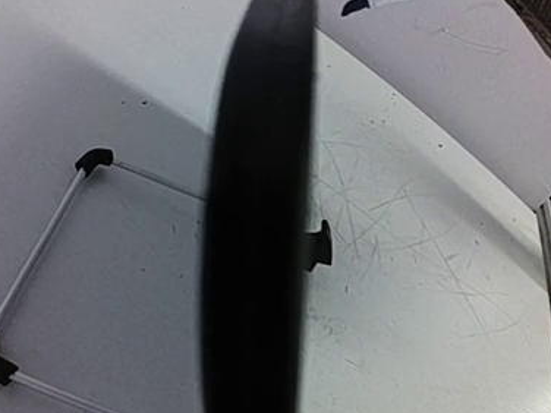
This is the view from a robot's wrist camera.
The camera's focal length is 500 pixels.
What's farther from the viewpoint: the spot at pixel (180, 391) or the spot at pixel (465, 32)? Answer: spot at pixel (465, 32)
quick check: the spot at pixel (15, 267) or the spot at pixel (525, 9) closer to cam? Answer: spot at pixel (525, 9)
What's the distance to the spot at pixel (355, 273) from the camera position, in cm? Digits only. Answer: 37
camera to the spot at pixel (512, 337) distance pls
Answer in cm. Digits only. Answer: 43
